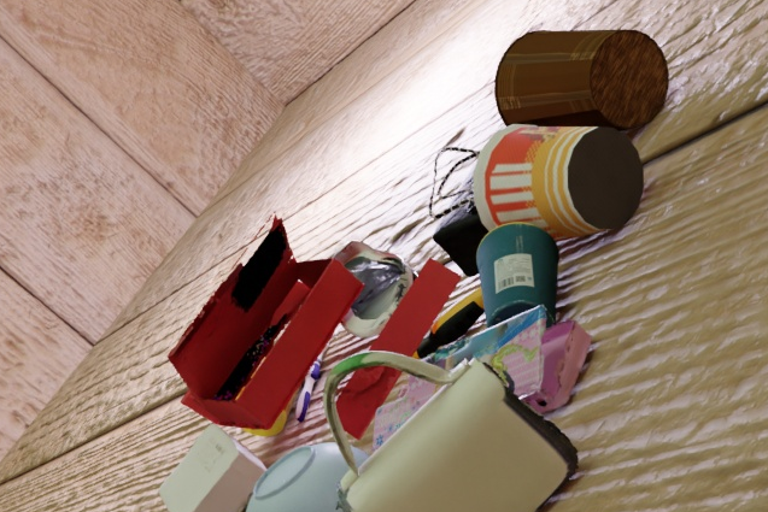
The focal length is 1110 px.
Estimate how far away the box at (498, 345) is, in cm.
94.8
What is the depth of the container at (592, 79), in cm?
120.9
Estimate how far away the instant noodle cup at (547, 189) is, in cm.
105.2
